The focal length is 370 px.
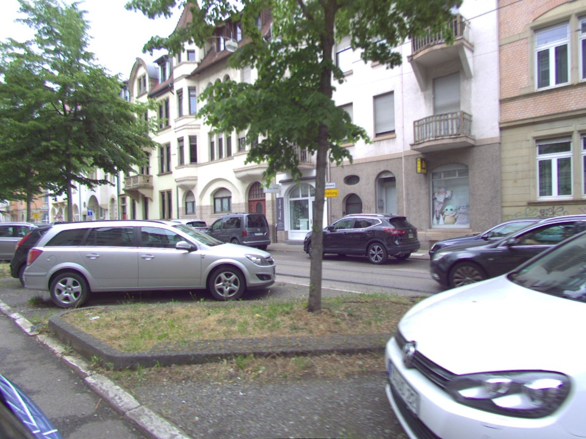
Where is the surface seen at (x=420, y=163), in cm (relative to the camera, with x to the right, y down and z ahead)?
(505, -215, 1422)

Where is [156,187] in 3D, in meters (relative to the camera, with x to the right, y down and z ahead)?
(-11.74, -2.66, 32.05)

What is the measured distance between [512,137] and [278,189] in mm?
11838

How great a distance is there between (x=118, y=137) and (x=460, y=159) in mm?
12636

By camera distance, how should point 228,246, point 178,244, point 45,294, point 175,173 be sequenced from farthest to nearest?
1. point 175,173
2. point 45,294
3. point 228,246
4. point 178,244

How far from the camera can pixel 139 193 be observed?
3457 centimetres

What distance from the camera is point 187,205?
28920 mm

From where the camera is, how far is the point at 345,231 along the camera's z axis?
1231 centimetres

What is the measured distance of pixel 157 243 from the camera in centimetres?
644

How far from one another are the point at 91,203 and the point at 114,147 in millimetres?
34511

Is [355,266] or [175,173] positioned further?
[175,173]

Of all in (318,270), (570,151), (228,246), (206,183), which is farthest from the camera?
(206,183)

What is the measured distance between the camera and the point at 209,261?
643cm

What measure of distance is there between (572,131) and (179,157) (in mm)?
24371

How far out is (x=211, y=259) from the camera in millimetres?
6466

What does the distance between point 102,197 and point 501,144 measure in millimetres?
38732

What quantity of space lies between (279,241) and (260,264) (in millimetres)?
14180

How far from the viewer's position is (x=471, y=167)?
13425mm

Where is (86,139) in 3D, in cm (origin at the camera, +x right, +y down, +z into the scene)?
(-649, -245, 1185)

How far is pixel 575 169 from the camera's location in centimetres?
1134

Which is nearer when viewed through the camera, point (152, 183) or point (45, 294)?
point (45, 294)

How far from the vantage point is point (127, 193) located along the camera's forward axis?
34.0m

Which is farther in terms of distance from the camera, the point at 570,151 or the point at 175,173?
the point at 175,173
